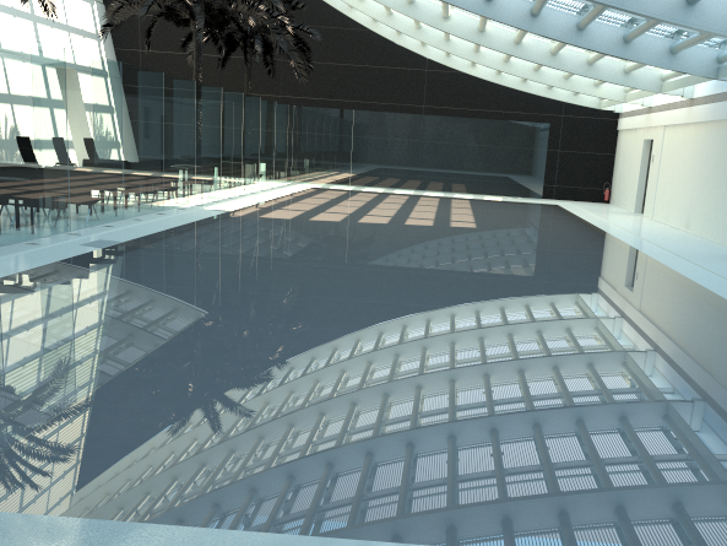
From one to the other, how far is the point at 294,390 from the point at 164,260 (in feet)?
24.8

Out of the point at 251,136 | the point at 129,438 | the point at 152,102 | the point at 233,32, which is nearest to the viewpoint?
the point at 129,438

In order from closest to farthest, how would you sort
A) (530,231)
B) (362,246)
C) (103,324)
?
1. (103,324)
2. (362,246)
3. (530,231)

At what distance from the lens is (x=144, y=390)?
23.8 ft

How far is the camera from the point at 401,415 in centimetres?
700

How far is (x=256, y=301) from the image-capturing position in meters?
11.6

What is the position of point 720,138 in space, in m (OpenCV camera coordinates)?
(8.14, -3.01, 25.33)

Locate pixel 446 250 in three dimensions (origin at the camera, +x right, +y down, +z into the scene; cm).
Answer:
(143, -35, 1875)

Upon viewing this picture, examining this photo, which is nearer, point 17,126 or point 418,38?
point 17,126

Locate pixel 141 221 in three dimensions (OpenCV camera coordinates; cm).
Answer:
(-399, -87, 2006)

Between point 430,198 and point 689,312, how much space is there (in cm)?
2459

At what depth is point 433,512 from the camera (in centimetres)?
509

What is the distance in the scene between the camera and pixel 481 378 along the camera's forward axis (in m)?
8.33

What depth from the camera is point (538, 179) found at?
40333 millimetres

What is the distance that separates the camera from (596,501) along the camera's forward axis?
213 inches

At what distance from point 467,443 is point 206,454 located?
62.6 inches

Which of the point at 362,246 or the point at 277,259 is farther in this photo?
the point at 362,246

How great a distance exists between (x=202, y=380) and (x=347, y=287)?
5.62 meters

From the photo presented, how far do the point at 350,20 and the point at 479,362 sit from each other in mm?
34031

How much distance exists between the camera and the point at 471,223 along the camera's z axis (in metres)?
25.9

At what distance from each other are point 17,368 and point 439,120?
33.6 m

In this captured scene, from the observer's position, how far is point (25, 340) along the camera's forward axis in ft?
28.7

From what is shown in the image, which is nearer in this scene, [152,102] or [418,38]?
[152,102]
